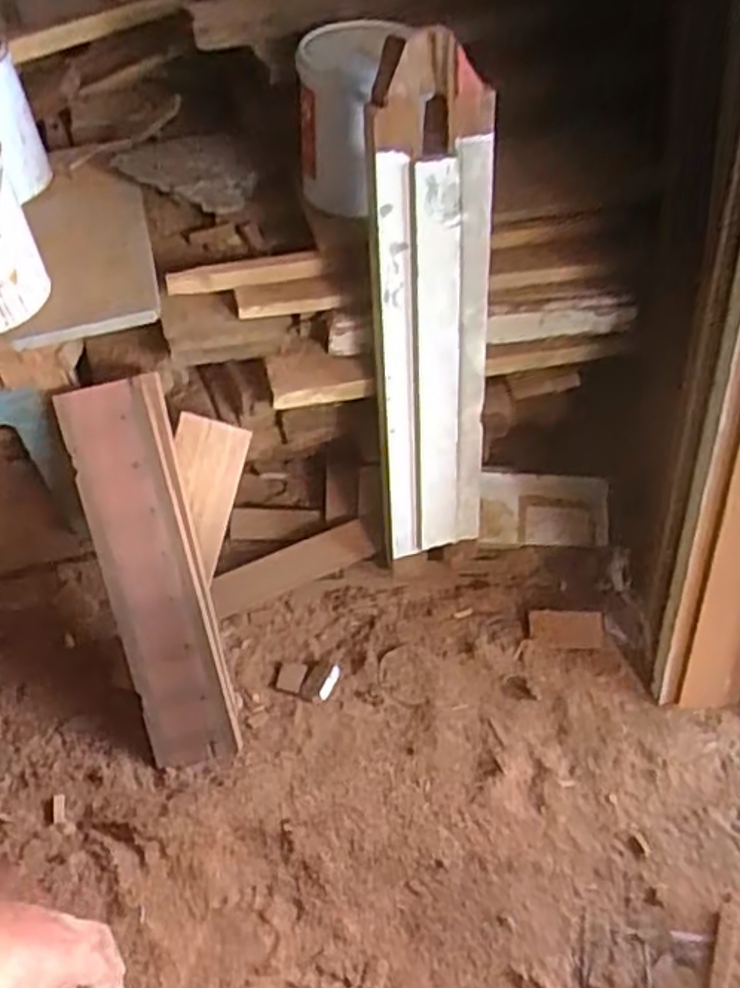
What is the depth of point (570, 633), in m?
1.39
